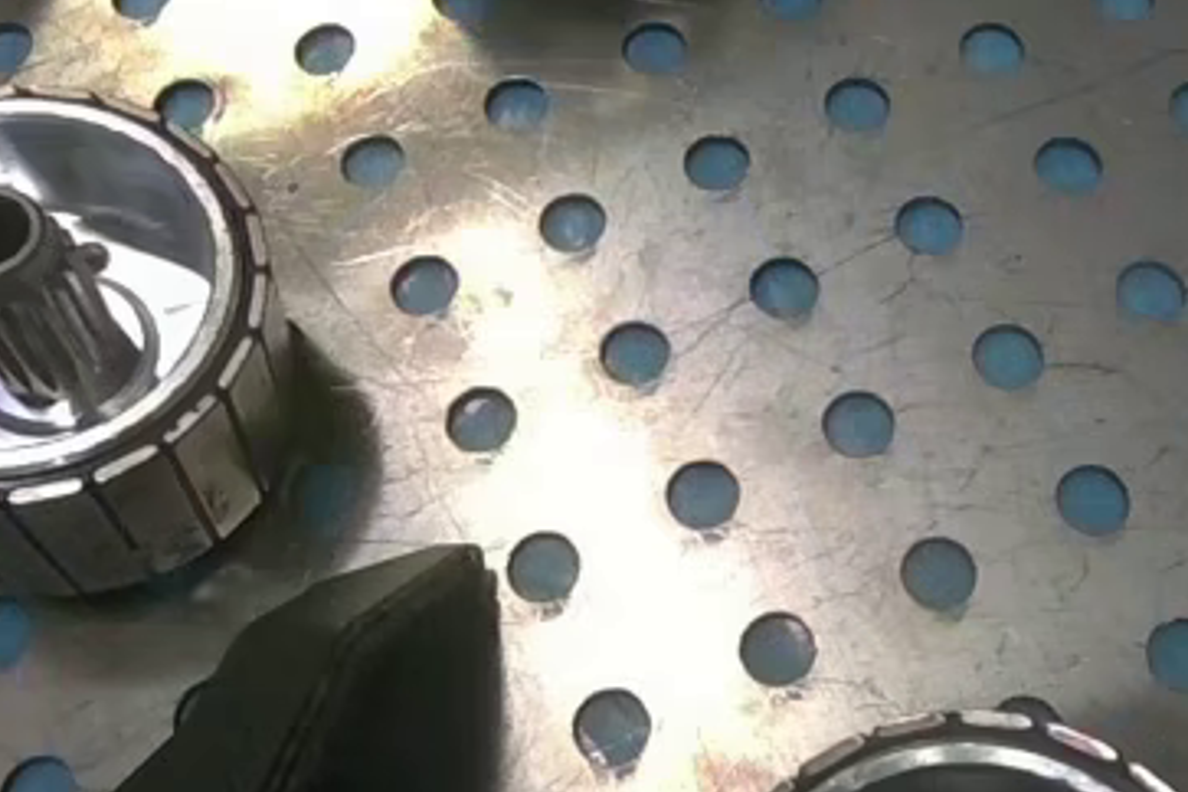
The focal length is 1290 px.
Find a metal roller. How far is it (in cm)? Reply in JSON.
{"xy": [11, 319], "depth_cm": 9.6}
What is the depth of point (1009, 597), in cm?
11.1
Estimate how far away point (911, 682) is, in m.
0.11
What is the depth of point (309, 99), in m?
0.13
